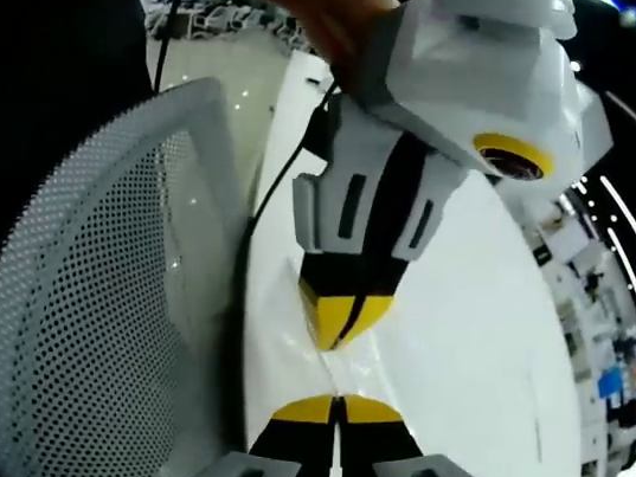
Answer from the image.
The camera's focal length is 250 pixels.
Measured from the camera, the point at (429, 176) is 4.4 in away.
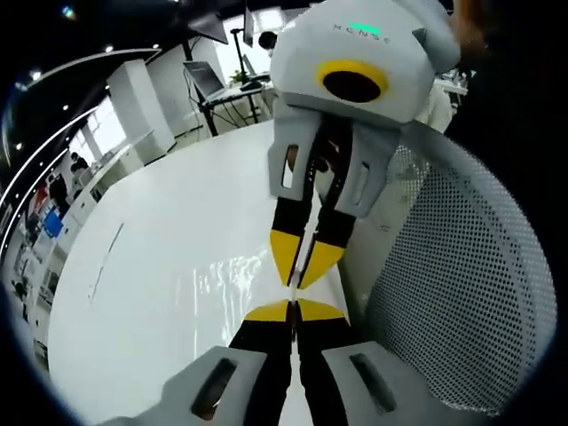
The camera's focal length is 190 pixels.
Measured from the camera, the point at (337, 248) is 5.0 in away.
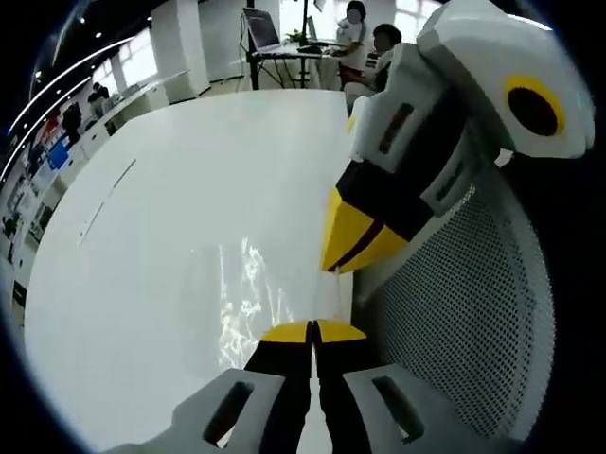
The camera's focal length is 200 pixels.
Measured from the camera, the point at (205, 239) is 9.8 in away.
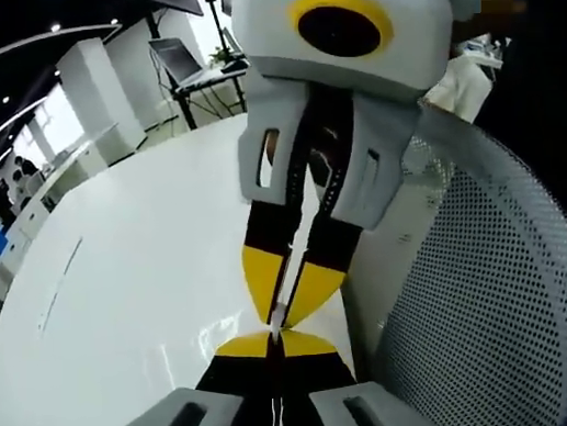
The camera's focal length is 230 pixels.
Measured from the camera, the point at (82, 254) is 15.1 in away.
